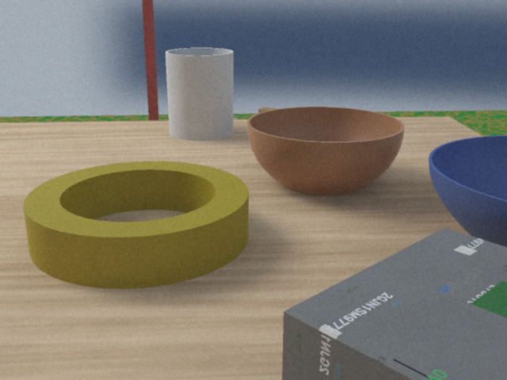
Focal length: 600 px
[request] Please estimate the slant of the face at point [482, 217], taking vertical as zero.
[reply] Around 24°
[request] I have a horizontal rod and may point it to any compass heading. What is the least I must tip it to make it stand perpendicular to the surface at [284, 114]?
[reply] Around 3°
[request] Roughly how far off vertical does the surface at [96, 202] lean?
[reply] Around 0°
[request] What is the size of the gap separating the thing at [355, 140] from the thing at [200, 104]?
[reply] Around 79 millimetres
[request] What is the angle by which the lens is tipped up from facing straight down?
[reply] Around 70°
